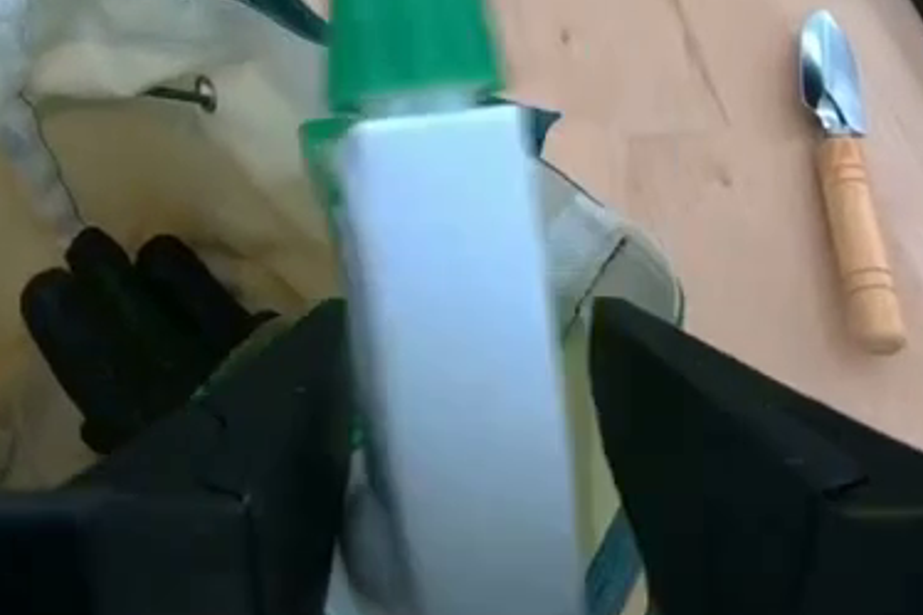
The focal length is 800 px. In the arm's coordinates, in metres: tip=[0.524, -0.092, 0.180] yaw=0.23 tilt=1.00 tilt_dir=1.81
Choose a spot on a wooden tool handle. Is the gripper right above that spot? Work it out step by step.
Wooden tool handle: pixel (845, 176)
Where the gripper would land: (469, 326)
Error right in the image ≈ 0.167 m
Error up in the image ≈ 0.144 m
Image right, in the arm's axes = (cos(yaw), sin(yaw)) = (cos(0.23), sin(0.23)) = (0.974, 0.228)
Image up, in the arm's axes = (-sin(yaw), cos(yaw)) = (-0.228, 0.974)
Move = error right × image right + error up × image up = 0.167 × (0.974, 0.228) + 0.144 × (-0.228, 0.974) = (0.130, 0.178) m
New position = tip + move = (0.524, -0.092) + (0.130, 0.178) = (0.654, 0.086) m
Distance to move = √(0.130² + 0.178²) = 0.220 m
Lined up (within 0.02 m)? 0.220 ≥ 0.02, so no
